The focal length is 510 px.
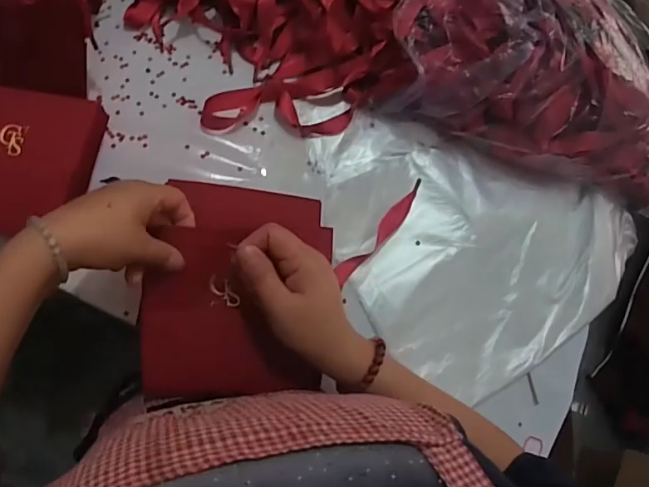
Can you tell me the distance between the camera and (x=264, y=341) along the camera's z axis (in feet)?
1.349

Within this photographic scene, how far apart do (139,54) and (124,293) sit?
0.258 meters

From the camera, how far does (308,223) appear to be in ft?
1.532

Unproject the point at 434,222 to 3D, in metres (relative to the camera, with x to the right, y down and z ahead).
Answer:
(0.112, -0.022, 0.509)

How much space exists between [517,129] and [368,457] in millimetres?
399

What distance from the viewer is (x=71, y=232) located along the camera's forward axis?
0.970ft

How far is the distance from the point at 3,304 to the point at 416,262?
370 millimetres

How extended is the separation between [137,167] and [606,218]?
544 millimetres

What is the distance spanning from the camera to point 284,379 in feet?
1.339

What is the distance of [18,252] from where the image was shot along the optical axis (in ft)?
0.897

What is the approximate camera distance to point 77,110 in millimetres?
410

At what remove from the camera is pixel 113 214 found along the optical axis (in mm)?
317

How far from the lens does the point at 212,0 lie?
0.513 m

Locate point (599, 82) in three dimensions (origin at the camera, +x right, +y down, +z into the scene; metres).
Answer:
(0.320, -0.180, 0.493)

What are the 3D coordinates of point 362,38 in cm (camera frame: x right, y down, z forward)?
(5.2, -21.7, 51.7)

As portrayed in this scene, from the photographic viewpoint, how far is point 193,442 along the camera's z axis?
0.713 feet
